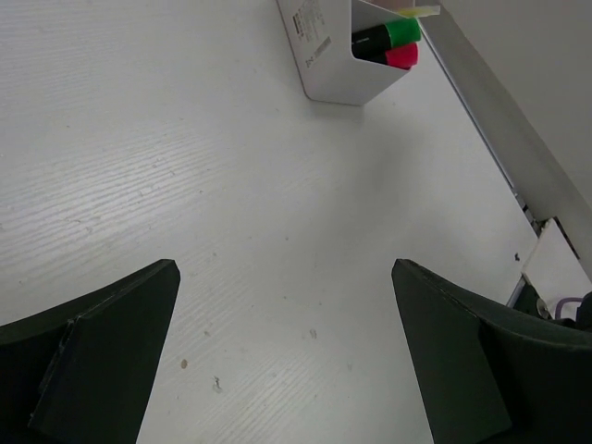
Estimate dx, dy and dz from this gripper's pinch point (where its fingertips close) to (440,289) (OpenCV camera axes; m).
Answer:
(0.047, 0.002, -0.045)

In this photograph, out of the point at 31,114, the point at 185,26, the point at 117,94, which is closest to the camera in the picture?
the point at 31,114

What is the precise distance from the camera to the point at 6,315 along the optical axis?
19.7cm

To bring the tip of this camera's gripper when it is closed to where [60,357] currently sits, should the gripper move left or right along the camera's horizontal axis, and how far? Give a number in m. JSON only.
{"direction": "left", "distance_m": 0.046}

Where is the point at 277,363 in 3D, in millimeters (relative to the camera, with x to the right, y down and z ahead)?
(-16, 104, 277)

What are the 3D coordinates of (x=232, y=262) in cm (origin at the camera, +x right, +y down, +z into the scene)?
(-5.1, 2.7, 28.1)

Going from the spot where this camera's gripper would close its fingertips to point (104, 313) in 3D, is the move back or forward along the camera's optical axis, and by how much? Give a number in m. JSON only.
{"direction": "back", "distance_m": 0.056}

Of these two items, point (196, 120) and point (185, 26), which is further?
point (185, 26)

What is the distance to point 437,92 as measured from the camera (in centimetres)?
55.2

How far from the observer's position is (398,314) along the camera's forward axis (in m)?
0.364

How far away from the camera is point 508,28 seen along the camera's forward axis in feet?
1.886

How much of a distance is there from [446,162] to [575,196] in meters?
0.298

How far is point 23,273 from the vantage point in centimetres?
20.6

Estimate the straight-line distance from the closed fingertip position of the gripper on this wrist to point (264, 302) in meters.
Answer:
0.144

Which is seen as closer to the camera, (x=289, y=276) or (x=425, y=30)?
(x=289, y=276)

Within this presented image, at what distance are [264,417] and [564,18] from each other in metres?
0.671

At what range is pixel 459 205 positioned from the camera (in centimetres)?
49.1

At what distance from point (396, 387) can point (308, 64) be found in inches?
12.97

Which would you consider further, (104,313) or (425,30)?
(425,30)

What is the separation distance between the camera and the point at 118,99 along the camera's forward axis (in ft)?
0.879

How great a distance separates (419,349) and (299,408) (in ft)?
0.618

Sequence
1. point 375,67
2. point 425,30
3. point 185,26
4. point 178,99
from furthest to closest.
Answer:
1. point 425,30
2. point 375,67
3. point 185,26
4. point 178,99

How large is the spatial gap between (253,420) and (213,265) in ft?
0.373

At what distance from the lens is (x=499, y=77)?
609 mm

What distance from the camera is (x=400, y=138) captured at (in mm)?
461

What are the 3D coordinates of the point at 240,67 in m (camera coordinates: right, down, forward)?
(-0.056, -0.153, 0.344)

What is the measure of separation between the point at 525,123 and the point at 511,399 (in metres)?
0.683
